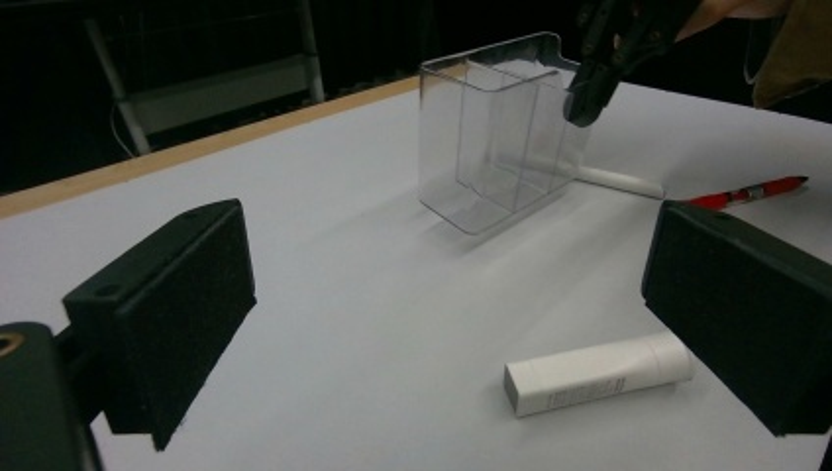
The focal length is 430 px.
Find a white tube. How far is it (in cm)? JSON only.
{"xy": [552, 381], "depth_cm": 19.9}
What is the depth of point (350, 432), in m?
0.20
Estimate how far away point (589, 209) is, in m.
0.35
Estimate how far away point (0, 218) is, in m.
0.40
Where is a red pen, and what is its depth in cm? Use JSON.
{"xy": [772, 185], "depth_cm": 35.1}
